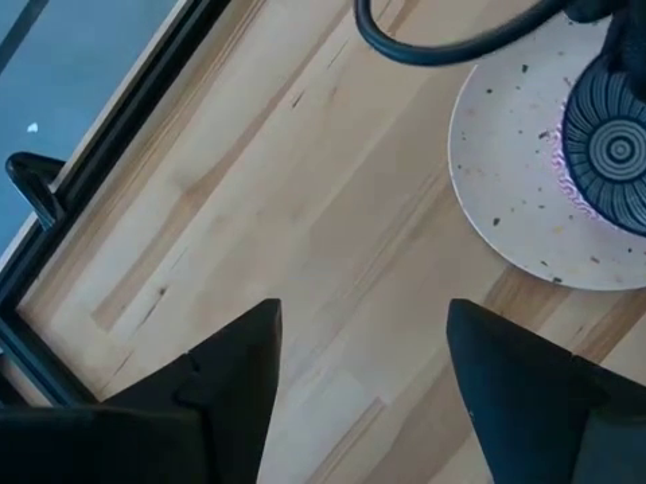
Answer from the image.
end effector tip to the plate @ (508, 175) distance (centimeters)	24.7
